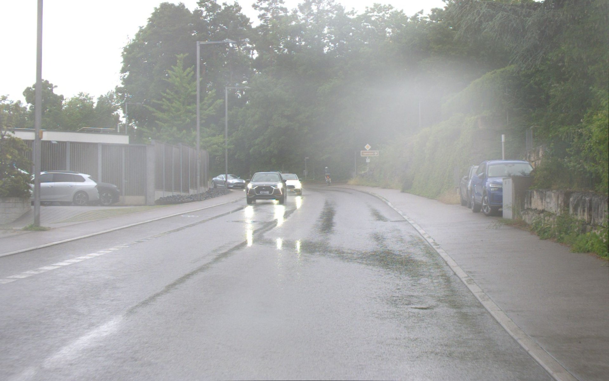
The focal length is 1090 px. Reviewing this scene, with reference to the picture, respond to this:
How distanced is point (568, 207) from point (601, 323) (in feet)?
40.0

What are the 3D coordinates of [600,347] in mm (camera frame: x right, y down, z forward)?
(2560, 1368, 9334)

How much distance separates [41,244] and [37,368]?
13.3 meters

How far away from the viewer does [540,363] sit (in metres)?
8.77

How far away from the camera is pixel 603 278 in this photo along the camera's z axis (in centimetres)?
1477

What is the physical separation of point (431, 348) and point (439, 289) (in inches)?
192

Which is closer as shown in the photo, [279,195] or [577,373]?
[577,373]

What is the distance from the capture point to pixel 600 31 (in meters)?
26.0

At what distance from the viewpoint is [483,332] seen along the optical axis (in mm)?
10481

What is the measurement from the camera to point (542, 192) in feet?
85.7

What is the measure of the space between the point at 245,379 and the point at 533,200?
21186 mm

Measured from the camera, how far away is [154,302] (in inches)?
498

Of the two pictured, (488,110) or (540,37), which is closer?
(540,37)

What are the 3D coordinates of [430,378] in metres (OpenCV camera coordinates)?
(0.97, 1.43, 8.20)

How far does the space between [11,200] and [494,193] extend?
49.1ft

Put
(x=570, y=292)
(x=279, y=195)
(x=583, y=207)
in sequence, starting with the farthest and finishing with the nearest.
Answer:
(x=279, y=195) → (x=583, y=207) → (x=570, y=292)

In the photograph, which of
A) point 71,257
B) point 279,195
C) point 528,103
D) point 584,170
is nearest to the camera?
point 71,257

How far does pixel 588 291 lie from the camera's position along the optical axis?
13.4m

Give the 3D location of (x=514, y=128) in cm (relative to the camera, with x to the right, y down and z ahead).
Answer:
(886, -243, 4551)

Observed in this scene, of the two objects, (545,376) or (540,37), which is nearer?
(545,376)

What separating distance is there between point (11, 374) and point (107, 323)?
2726 mm

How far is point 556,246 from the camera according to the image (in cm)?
2053

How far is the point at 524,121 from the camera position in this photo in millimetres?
45230
